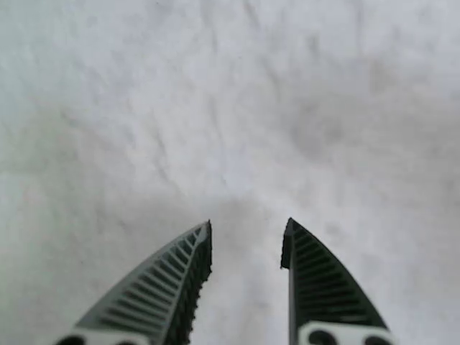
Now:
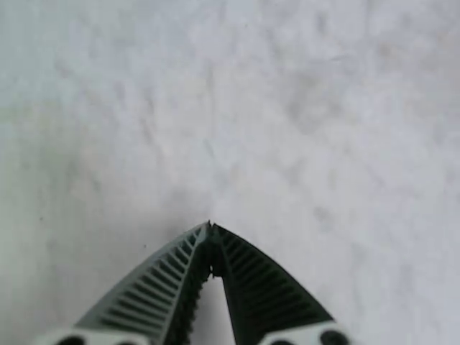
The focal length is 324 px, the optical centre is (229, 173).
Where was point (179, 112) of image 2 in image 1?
[188, 148]
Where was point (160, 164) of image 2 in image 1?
[179, 199]
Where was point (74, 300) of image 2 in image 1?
hidden
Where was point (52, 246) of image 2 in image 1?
[96, 283]
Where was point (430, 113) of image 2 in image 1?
[424, 124]
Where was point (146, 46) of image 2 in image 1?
[145, 86]
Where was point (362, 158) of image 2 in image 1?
[365, 174]
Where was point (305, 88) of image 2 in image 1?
[305, 112]
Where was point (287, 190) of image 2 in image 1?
[300, 211]
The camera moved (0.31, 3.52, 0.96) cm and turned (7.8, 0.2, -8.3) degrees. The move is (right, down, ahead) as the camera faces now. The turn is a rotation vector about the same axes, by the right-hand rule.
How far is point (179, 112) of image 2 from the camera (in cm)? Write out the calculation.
Same point in image 1: (188, 148)
Lens distortion: small
Without the rotation = (188, 148) rotated by (-7.8, -0.2, 8.3) degrees = (188, 186)
Parallax in y = 186 - 112 = 74 px
Pixels from centre = 186 - 173 = 13 px
Depth = (focal length * move down - pixels from centre * move ahead) / parallax = (324 * 3.52 - 13 * 0.96) / 74 = (1140.48 - 12.48) / 74 = 1128 / 74 = 15.2 cm
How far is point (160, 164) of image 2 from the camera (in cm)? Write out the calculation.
Same point in image 1: (179, 199)
Lens distortion: small
Without the rotation = (179, 199) rotated by (-7.8, -0.2, 8.3) degrees = (170, 236)
Parallax in y = 236 - 164 = 72 px
Pixels from centre = 236 - 173 = 63 px
Depth = (focal length * move down - pixels from centre * move ahead) / parallax = (324 * 3.52 - 63 * 0.96) / 72 = (1140.48 - 60.48) / 72 = 1080 / 72 = 15.0 cm
